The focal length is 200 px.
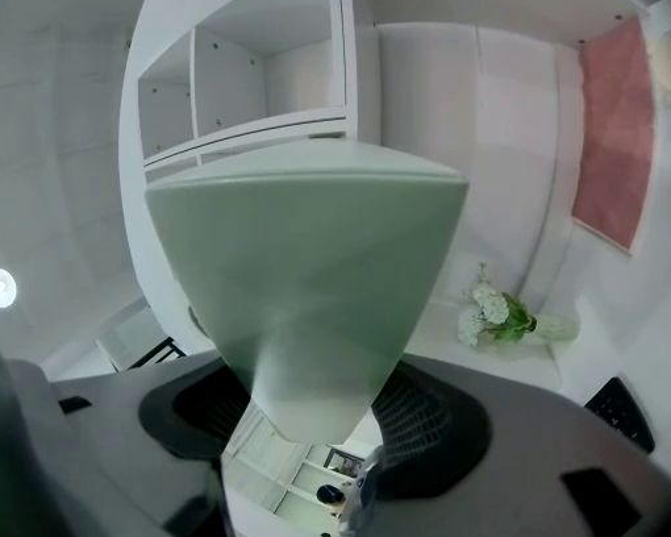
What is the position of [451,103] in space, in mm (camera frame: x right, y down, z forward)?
(257, -339, 316)

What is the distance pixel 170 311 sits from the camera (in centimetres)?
143.5

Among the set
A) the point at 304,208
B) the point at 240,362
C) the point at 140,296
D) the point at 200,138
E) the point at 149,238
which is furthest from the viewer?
the point at 140,296

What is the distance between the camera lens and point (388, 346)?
0.06 metres

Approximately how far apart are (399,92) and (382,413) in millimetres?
532

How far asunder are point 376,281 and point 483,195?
19.41 inches

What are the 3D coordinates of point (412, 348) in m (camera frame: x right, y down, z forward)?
(0.161, 0.165, 0.395)

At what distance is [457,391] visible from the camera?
5.5 centimetres

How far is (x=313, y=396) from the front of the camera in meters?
0.07

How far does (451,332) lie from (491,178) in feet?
1.15

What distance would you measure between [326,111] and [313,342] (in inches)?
10.62

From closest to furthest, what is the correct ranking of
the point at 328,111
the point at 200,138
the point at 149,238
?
the point at 328,111, the point at 200,138, the point at 149,238

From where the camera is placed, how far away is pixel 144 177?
15.76 inches

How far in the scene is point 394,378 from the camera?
0.247 ft

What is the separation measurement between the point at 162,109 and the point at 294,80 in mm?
416

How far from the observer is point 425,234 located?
0.136ft

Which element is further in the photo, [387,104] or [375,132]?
[387,104]

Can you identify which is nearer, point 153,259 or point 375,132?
point 375,132

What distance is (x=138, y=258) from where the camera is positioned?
1.30 metres

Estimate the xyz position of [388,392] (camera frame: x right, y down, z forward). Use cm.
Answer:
(2.4, 5.3, 7.8)

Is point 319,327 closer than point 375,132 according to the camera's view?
Yes

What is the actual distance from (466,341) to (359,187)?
1.572 ft

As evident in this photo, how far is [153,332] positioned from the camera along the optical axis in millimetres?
2762
